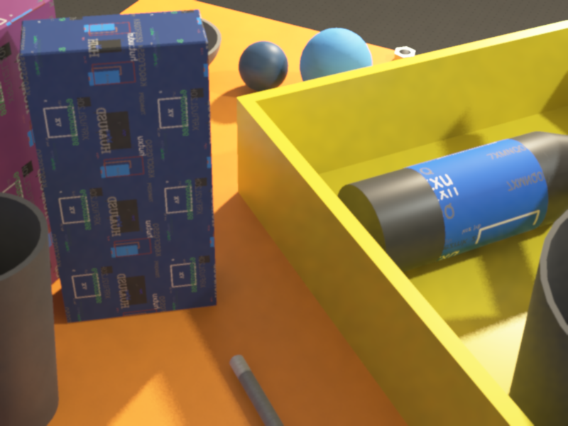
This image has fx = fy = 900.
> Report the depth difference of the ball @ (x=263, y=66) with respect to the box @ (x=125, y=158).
0.239 metres
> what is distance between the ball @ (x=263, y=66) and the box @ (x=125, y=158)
0.262 metres
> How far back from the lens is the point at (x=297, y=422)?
0.467 metres
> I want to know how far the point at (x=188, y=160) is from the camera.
0.463 metres
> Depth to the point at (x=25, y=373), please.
0.424 metres
